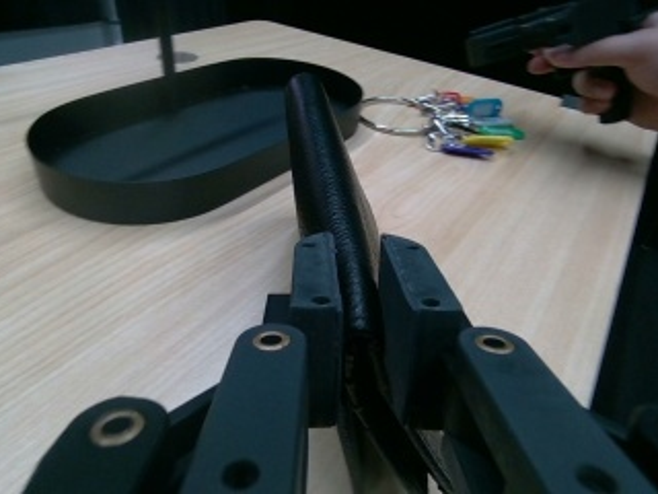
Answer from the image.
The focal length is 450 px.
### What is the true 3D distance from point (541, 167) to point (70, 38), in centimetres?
~183.0 centimeters

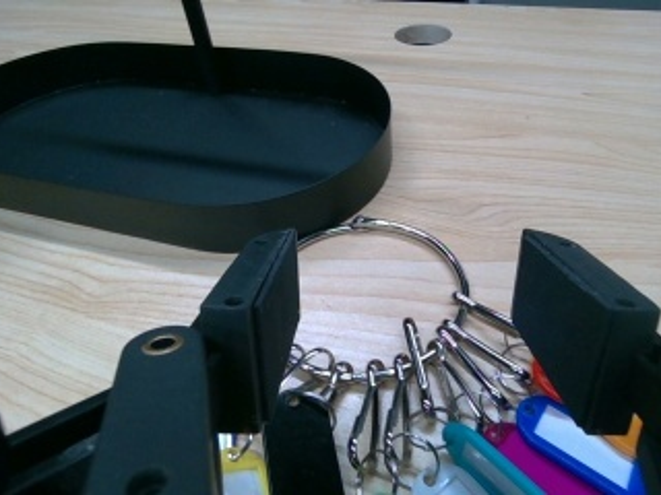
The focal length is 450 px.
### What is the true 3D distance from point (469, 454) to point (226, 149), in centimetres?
~22.2 centimeters

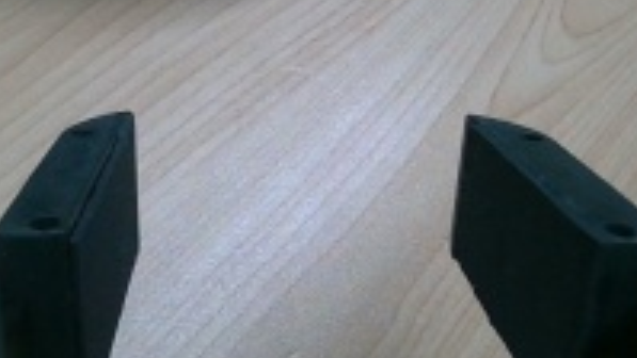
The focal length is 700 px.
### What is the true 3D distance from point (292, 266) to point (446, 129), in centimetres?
~5.9 centimeters

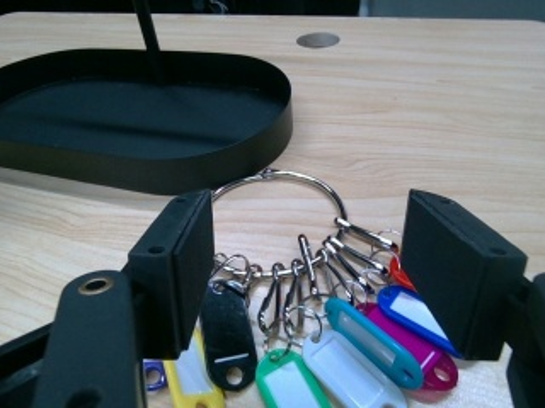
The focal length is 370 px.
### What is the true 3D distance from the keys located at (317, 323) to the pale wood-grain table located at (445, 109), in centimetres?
~21.7 centimeters

